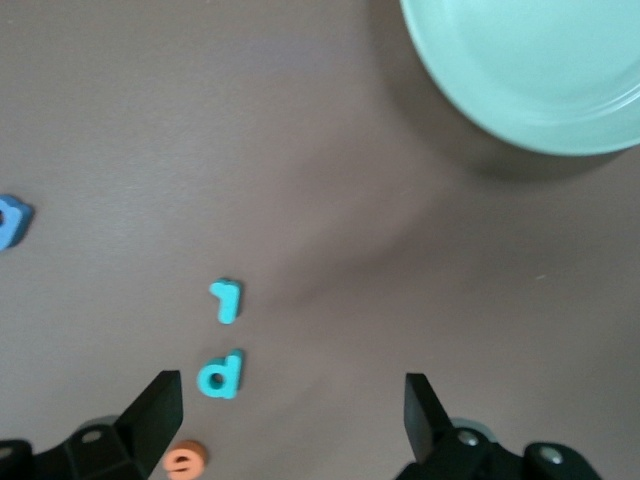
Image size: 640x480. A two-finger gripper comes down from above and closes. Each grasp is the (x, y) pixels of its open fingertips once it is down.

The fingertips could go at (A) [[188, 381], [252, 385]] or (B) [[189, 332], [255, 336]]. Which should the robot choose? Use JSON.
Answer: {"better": "A", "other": "misses"}

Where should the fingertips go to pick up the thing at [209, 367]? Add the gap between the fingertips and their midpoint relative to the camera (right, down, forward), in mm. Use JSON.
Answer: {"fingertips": [[184, 374], [259, 369]], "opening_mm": 49, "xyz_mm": [-65, 85, 250]}

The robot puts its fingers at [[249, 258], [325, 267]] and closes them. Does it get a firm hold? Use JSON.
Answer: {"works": false, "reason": "misses"}

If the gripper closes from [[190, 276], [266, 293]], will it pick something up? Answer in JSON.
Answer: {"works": true}

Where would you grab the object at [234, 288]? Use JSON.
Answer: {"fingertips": [[195, 296], [256, 302]]}

